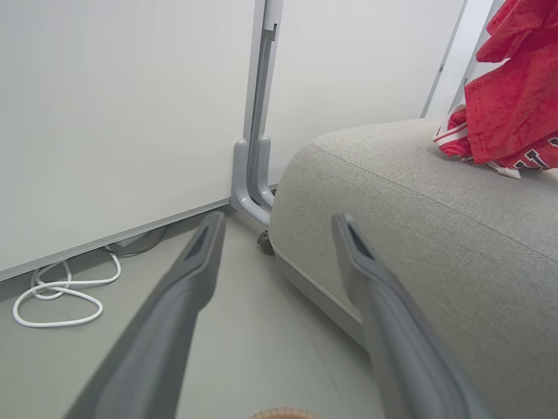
Depth reading at point (43, 235)? No need to be exact. Answer in a sentence.

By my estimate, point (43, 235) is 49 centimeters from the camera.

Depth comparison between point (476, 150) and point (237, 192): which is farther? Answer in a sentence.

Ranking point (476, 150) and point (237, 192) by depth, the farther comes out as point (237, 192).

Is the gap between the camera and point (529, 200) smaller than 20 centimeters? (Y/N)

N

Point (242, 263) and point (146, 134): which is further from the camera? Answer in a sentence.

From the camera's viewpoint, the farther of point (242, 263) and point (146, 134) is point (242, 263).

What distance separates point (125, 242) from the camera? No need to be exact. Answer in a sentence.

From the viewpoint of this photo, point (125, 242) is 66 centimeters away.

